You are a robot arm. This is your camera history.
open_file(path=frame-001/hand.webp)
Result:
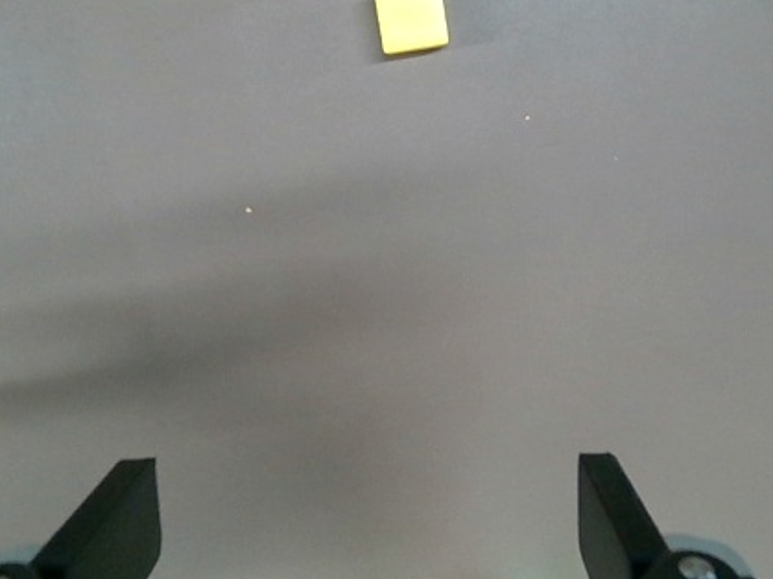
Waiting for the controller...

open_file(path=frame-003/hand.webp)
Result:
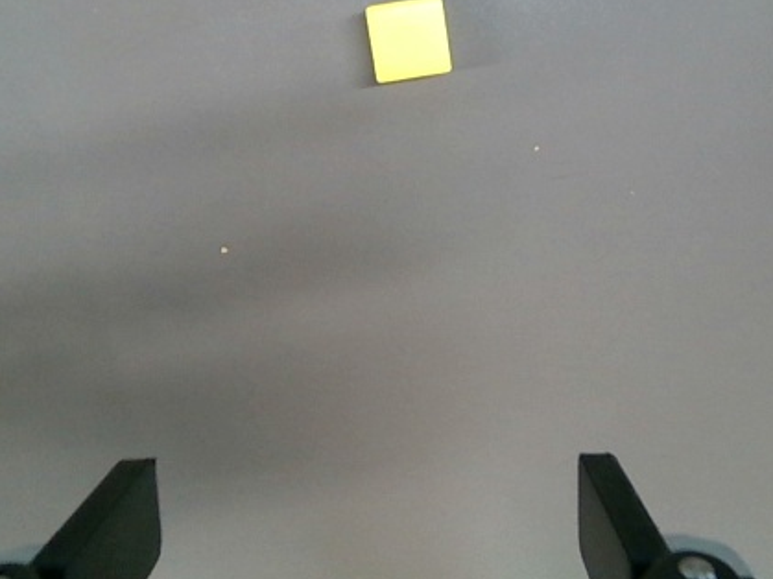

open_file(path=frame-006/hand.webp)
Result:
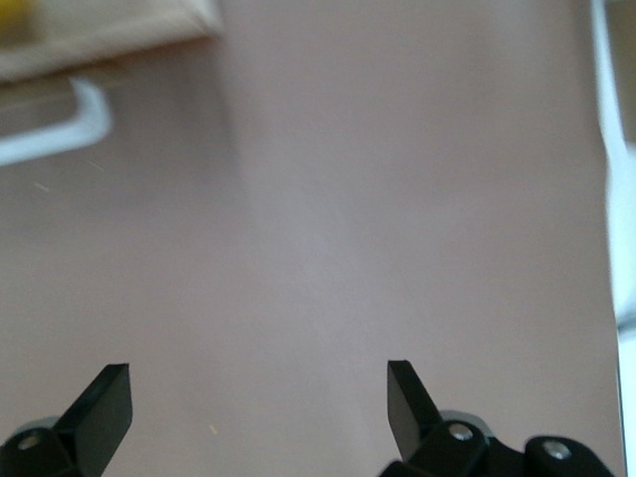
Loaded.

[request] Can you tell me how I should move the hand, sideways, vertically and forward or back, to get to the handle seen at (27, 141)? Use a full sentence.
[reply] The move that takes the tool tip to the handle seen at (27, 141), in its own frame, is 22.2 cm to the left, 9.5 cm up and 24.2 cm forward.
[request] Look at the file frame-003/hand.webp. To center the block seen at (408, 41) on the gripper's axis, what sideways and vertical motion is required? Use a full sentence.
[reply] For the TCP to aim directly at the block seen at (408, 41), the required in-plane correction is 0.9 cm to the right and 13.3 cm up.
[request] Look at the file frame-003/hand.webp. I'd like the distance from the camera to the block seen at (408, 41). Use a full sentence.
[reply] The camera's distance to the block seen at (408, 41) comes out to 46.1 cm.
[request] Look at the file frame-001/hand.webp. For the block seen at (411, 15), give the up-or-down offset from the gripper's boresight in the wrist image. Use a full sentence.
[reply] Viewed through the wrist-mounted camera, the block seen at (411, 15) is displaced vertically from the gripper's boresight by 16.0 cm up.
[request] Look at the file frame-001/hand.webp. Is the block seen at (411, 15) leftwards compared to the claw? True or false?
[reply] False.
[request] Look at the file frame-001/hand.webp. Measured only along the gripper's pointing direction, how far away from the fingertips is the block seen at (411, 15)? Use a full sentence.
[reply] The approach-axis offset between the TCP and the block seen at (411, 15) is 38.8 cm.
